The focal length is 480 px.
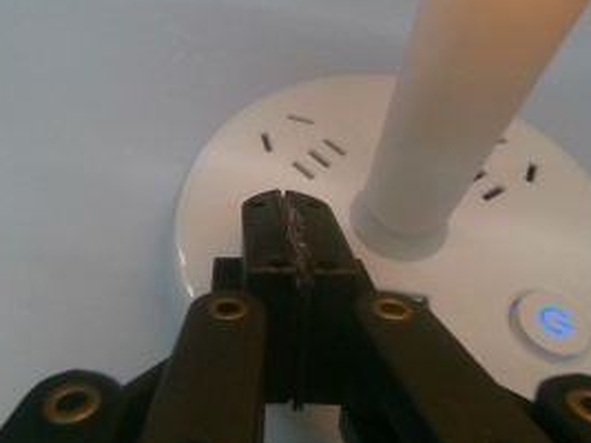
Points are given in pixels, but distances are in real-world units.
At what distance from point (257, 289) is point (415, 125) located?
1.73 inches

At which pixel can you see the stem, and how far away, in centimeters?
[472, 85], 8.1 centimeters

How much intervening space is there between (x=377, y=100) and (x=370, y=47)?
77 millimetres

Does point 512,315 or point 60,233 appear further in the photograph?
point 60,233

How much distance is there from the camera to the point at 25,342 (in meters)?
0.131

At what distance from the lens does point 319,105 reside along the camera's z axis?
15.0 cm

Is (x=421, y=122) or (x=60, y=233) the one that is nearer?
(x=421, y=122)

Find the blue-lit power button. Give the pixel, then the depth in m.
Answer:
[552, 320], 0.118 m

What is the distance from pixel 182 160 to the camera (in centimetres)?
17.3

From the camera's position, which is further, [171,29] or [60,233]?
[171,29]

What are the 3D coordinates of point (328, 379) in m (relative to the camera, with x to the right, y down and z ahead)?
(0.005, 0.026, 0.080)

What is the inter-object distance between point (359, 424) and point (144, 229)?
0.344 ft

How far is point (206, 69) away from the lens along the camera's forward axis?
0.201 m

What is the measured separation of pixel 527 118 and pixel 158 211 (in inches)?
5.94

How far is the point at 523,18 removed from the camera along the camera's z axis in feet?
0.234

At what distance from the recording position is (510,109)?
87 mm

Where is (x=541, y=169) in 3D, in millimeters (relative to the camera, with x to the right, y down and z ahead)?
(69, -15, 147)

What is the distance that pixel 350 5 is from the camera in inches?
9.26

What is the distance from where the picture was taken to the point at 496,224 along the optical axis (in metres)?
0.133
